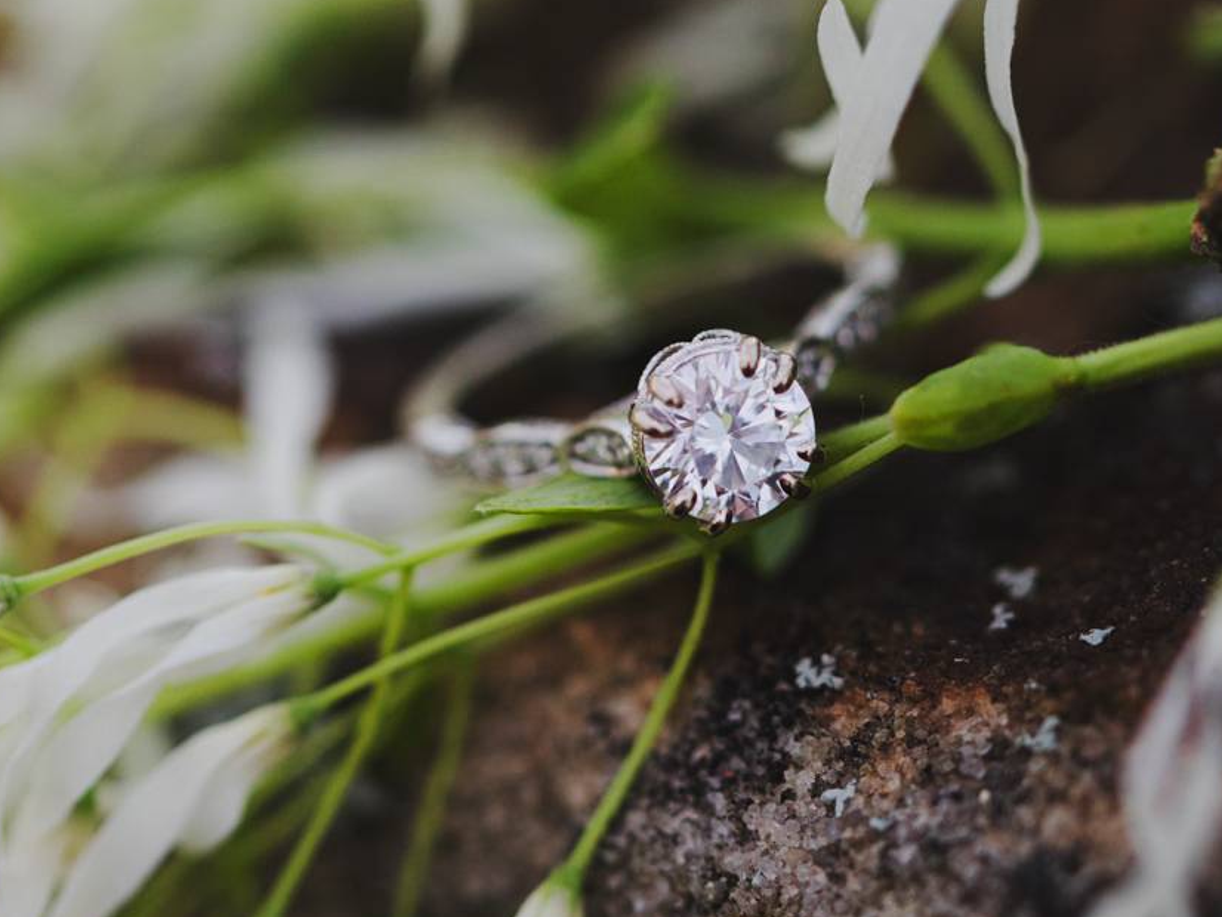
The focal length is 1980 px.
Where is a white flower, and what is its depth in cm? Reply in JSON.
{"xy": [18, 698], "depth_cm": 6.9}
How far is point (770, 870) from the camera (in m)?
0.07
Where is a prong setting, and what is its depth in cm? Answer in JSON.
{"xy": [724, 428], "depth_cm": 6.8}
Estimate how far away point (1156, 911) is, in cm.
6.0
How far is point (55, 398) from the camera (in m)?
0.11
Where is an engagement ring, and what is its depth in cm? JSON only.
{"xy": [675, 408], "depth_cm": 6.8}
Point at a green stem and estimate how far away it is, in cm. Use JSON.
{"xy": [960, 219], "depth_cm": 8.6}
